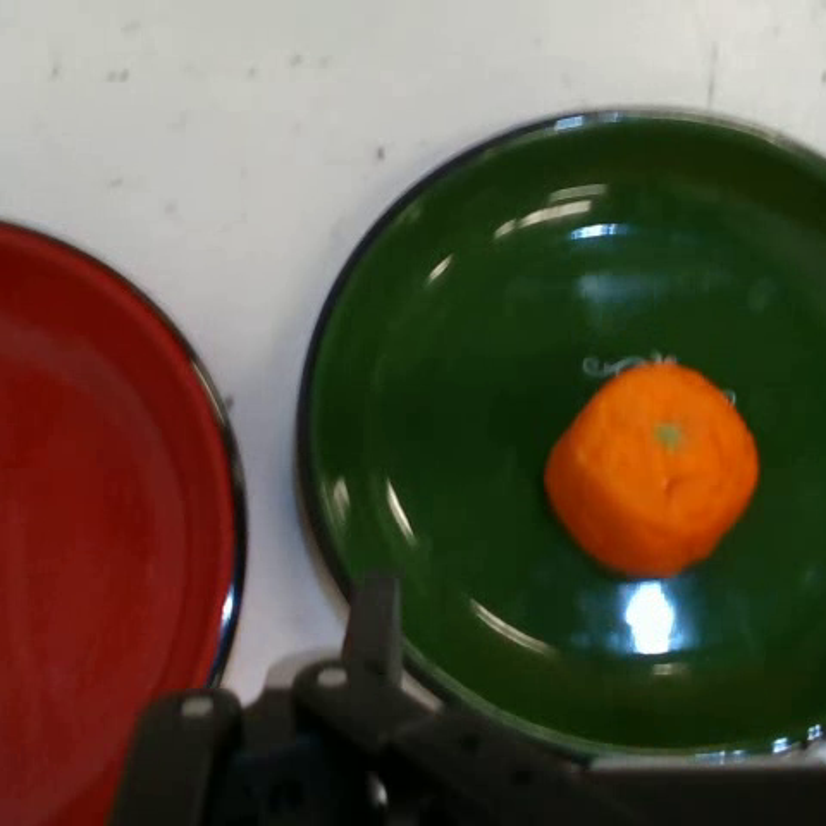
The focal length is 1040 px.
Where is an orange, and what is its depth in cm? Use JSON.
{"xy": [653, 465], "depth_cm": 31.2}
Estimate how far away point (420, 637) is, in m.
0.32
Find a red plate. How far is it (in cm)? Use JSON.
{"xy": [36, 517], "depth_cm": 36.1}
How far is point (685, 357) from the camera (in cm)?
37.3
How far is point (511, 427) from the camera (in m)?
0.37
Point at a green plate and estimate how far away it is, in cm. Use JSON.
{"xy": [449, 346], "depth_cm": 37.6}
